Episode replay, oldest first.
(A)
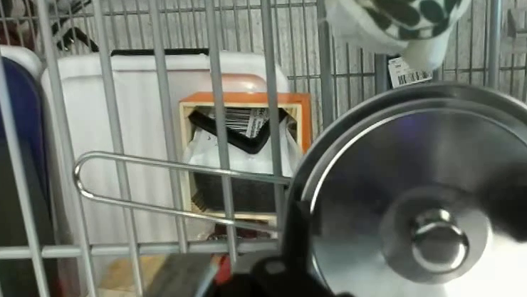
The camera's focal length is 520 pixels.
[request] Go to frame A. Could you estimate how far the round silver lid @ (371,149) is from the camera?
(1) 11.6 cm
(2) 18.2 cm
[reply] 2
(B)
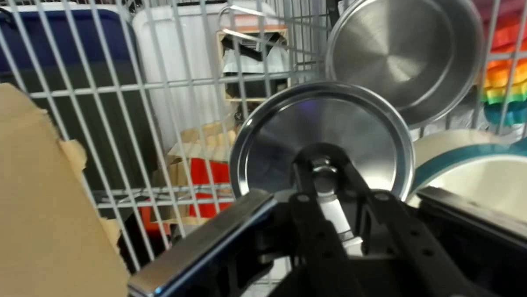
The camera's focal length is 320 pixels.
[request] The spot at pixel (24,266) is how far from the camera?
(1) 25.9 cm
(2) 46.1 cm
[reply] 1
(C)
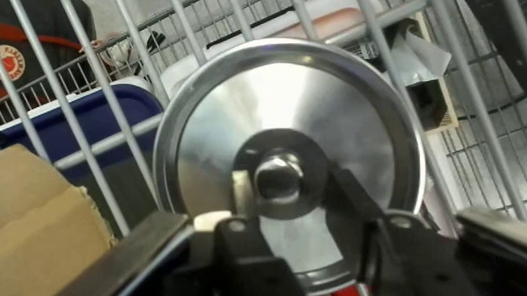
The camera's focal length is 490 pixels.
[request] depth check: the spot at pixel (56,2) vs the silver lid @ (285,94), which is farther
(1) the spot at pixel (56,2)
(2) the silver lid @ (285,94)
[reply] 1
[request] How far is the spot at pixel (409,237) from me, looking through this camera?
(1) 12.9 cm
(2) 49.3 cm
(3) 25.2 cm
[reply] 1
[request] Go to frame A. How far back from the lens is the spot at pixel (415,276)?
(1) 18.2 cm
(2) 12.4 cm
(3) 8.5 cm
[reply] 1
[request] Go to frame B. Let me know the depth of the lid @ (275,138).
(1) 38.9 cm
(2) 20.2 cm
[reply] 2
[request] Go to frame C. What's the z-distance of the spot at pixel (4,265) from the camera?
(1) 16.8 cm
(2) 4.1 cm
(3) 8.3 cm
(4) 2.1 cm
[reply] 1
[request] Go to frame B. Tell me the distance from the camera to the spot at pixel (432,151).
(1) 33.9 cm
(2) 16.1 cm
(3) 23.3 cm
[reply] 3
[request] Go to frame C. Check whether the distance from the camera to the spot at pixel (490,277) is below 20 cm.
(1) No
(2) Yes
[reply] 2
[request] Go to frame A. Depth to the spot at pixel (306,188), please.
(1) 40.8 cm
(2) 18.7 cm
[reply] 2
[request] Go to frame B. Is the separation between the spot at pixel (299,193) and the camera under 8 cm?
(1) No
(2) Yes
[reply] 1
